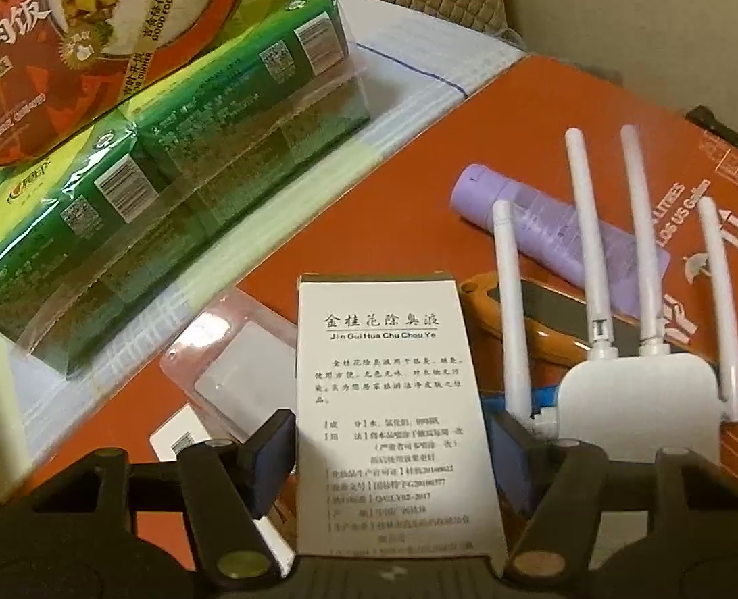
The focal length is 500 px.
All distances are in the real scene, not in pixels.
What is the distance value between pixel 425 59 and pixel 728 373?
305 millimetres

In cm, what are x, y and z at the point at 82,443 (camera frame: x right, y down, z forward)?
(-16.7, 8.3, 25.1)

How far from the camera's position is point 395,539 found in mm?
124

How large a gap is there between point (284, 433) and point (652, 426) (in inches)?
4.43

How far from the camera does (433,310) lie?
0.171 m

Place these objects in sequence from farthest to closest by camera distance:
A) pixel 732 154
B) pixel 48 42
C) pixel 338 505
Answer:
pixel 732 154 → pixel 48 42 → pixel 338 505

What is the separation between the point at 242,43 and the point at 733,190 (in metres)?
0.287

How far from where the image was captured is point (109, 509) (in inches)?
2.75

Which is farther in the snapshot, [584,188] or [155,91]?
[155,91]

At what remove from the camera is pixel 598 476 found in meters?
0.083

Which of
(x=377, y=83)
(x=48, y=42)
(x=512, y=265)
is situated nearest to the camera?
(x=512, y=265)

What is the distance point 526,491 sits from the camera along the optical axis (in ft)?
0.336

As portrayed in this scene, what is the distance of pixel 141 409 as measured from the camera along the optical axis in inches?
9.95

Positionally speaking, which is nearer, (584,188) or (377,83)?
(584,188)

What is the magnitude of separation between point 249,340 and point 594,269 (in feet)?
0.561

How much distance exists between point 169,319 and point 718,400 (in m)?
0.271

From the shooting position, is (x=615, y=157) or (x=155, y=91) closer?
(x=155, y=91)

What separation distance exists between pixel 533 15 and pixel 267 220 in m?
0.800

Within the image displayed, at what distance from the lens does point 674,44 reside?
0.628 m

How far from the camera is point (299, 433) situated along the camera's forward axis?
14.2cm

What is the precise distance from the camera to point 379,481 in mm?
134

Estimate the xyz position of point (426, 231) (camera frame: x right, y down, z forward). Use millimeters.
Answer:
(30, -36, 266)

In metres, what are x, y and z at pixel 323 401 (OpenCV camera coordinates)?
(-0.014, 0.030, 0.149)
